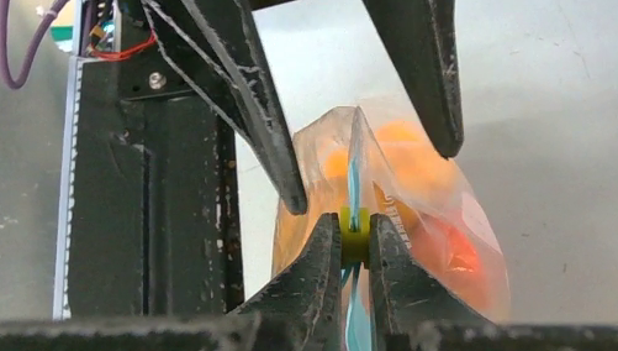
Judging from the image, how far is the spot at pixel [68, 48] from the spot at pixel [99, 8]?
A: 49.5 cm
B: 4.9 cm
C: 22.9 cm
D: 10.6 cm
B
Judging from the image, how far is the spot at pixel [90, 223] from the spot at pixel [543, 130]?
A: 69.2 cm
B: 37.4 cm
B
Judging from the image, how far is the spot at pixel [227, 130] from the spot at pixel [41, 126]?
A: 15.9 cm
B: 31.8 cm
A
